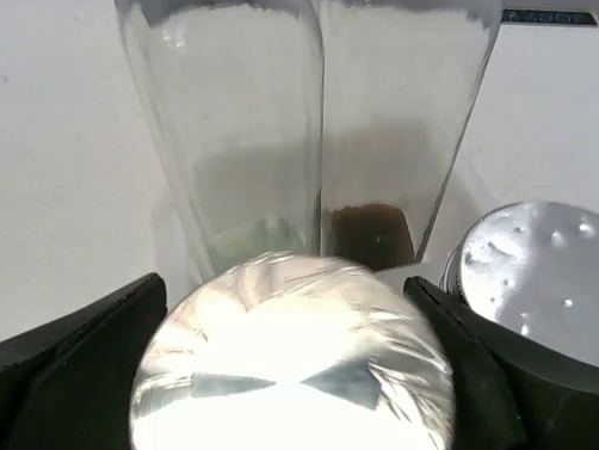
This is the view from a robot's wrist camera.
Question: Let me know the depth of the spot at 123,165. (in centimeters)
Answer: That's 36.6 cm.

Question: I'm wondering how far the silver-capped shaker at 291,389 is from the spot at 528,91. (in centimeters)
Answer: Roughly 42.2 cm in a straight line.

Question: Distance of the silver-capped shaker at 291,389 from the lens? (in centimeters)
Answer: Approximately 8.4 cm.

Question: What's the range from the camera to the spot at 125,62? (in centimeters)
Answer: The spot at 125,62 sits about 45.6 cm away.

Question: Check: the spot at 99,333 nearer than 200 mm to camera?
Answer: Yep

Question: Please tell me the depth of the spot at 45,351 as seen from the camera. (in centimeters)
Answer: Maybe 8.4 cm.

